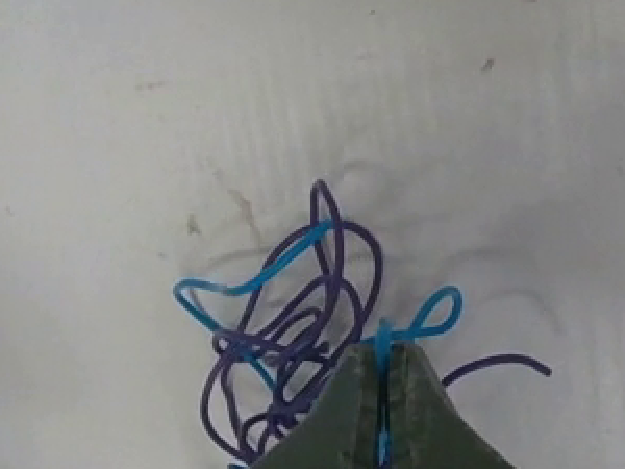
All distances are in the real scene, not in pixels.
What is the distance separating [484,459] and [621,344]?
4.43 inches

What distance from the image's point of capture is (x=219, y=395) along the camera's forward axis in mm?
240

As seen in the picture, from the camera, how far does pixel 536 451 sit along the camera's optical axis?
0.206 meters

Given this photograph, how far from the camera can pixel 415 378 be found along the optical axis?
0.120 metres

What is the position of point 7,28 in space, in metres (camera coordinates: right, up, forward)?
(-0.080, 0.054, 0.241)

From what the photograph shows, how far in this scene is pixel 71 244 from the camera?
0.817ft

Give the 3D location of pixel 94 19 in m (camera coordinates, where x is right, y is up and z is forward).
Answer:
(-0.054, 0.054, 0.230)

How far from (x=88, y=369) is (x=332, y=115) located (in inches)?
4.14

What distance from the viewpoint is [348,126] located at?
208 millimetres

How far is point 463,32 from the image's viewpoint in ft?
0.629

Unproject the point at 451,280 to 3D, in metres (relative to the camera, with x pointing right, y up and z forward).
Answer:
(0.031, -0.010, 0.206)

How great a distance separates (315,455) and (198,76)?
14.4 cm

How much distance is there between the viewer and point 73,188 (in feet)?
0.803

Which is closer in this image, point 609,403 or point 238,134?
point 609,403

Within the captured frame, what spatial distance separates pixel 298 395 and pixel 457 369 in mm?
43

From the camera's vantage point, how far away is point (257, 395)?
0.235 m

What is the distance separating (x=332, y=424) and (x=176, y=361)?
0.480 feet

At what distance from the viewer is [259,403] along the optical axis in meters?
0.236

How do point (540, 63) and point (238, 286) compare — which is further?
point (238, 286)

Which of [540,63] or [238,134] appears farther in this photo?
[238,134]
